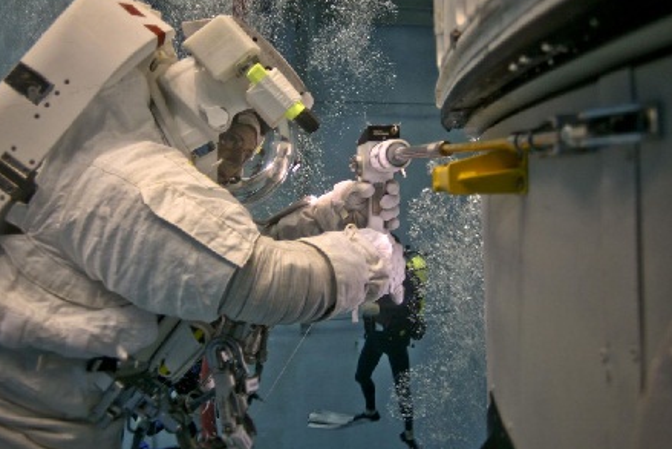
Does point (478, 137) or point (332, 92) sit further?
point (332, 92)

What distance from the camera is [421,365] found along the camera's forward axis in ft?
20.5

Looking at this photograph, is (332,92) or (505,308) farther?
(332,92)

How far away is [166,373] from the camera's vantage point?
1837 millimetres

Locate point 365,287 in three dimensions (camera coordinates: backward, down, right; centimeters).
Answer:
(-168, 18, 9)

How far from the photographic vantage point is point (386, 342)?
14.9ft

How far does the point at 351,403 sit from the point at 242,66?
4.65m

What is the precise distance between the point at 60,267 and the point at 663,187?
138 centimetres

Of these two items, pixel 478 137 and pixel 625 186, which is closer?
pixel 625 186

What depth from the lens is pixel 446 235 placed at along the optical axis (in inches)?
260

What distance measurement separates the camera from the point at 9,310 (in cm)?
139

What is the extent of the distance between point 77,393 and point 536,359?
4.06ft

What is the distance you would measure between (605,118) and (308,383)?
209 inches

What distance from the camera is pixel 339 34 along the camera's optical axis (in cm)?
606

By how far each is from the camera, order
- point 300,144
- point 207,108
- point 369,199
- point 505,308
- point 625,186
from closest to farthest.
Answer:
point 625,186 < point 505,308 < point 207,108 < point 369,199 < point 300,144

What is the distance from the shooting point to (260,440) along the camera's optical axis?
17.9 feet

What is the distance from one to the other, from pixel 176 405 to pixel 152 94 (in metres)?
1.05

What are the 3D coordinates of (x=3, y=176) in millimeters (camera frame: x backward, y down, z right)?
(-1423, -123, -855)

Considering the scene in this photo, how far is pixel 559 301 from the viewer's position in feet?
2.77

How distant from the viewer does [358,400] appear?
19.0 ft

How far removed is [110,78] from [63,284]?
21.7 inches

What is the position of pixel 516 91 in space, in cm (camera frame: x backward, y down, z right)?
(-101, -24, 33)

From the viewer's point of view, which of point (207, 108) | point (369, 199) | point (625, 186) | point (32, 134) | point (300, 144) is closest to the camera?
point (625, 186)
